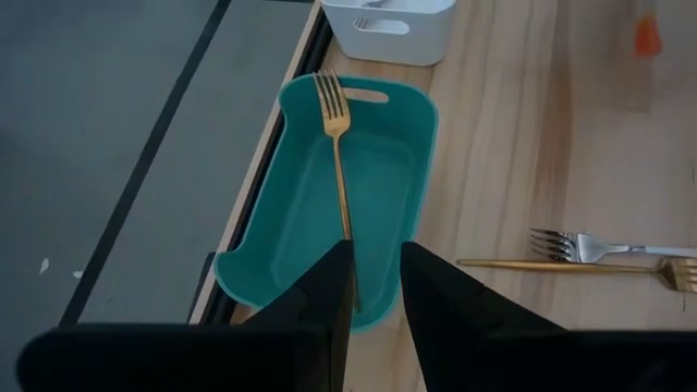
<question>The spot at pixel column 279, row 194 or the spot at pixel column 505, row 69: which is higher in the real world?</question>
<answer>The spot at pixel column 279, row 194.</answer>
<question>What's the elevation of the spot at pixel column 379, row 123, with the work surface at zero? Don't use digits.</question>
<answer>Twenty-nine millimetres.</answer>
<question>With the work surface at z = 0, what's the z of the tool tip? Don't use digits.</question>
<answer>Two hundred twenty millimetres.</answer>
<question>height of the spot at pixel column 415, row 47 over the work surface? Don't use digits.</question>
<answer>Thirty-six millimetres.</answer>
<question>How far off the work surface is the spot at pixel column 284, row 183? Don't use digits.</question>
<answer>Twenty-six millimetres.</answer>
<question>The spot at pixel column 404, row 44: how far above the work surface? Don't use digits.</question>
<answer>Forty millimetres.</answer>
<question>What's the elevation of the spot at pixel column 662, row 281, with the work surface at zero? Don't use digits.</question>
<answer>Zero millimetres.</answer>
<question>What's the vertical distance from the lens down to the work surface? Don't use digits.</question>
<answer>Three hundred twenty-nine millimetres.</answer>
